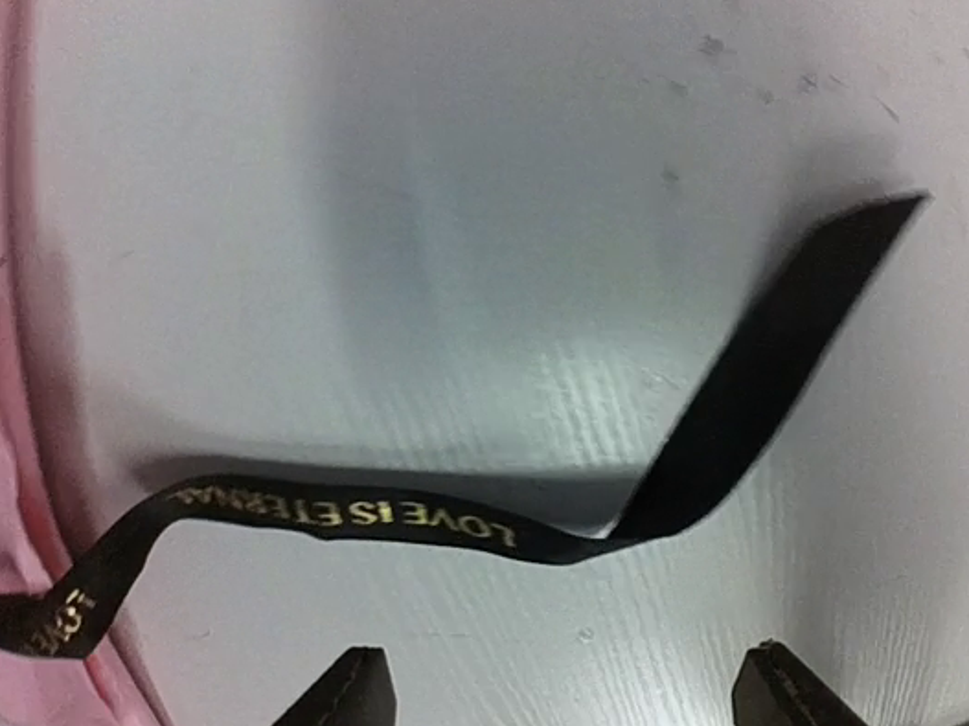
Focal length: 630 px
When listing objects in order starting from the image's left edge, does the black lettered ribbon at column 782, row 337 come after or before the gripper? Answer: After
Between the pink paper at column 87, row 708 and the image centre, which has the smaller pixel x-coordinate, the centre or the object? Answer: The object
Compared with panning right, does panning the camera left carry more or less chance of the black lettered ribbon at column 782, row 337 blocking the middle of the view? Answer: Less
